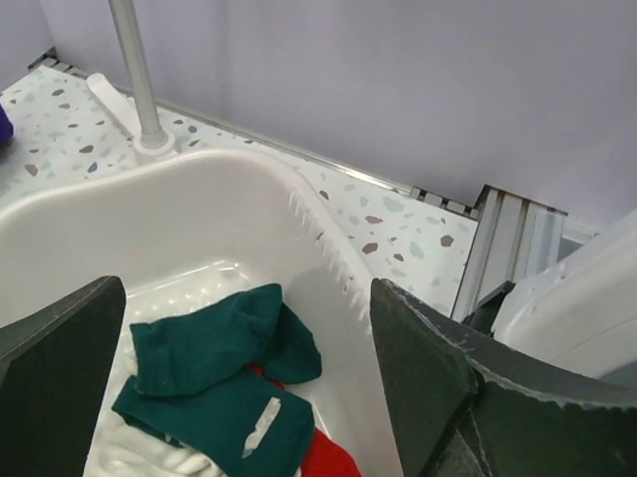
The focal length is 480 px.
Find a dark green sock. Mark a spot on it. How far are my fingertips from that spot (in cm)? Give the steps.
Where the fingertips would meet: at (245, 289), depth ≈ 14.8 cm
Dark green sock: at (213, 420), depth ≈ 37.1 cm
Forward = object depth − fingertip depth = 37.1 − 14.8 = 22.3 cm
Right of the fingertips ≈ -3.8 cm
Down from the fingertips ≈ 14.1 cm
Total distance = √(forward² + right² + down²) = √(22.3² + (-3.8)² + 14.1²) = 26.7 cm
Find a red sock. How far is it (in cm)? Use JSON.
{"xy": [330, 471], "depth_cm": 37.0}
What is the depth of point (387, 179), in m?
0.654
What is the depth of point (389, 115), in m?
0.597
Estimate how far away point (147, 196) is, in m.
0.437
